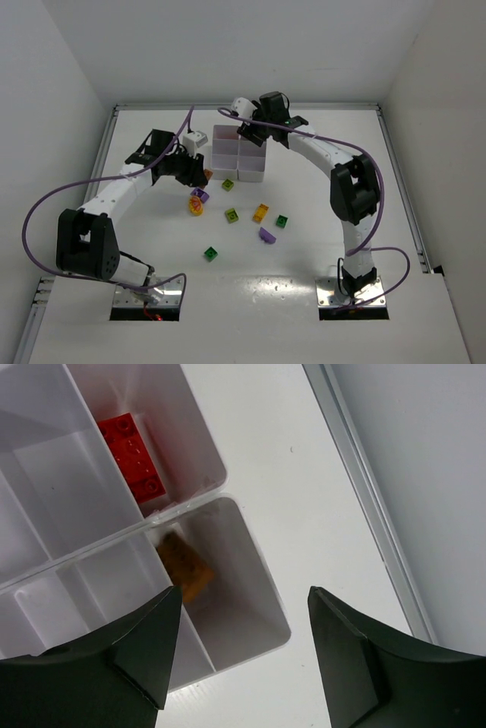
How far away from the viewer does the red brick at 133,462 sit?
A. 39.8 centimeters
B. 22.5 centimeters
B
10 centimeters — is the spot at pixel 97,590 closer than that to the camera?
A. Yes
B. No
B
In this photo, does the spot at pixel 235,530 lie less than 10 centimeters from the point the shot was taken from?
A. Yes
B. No
B
Which is further off, the spot at pixel 353,576 or the spot at pixel 59,466?
A. the spot at pixel 353,576
B. the spot at pixel 59,466
A
Where along the depth axis is the spot at pixel 344,394, counting from the camera?
A. 19.4 centimeters
B. 38.1 centimeters
B
Distance from camera: which is greater, the spot at pixel 459,431 or the spot at pixel 26,567?
A. the spot at pixel 26,567
B. the spot at pixel 459,431
B
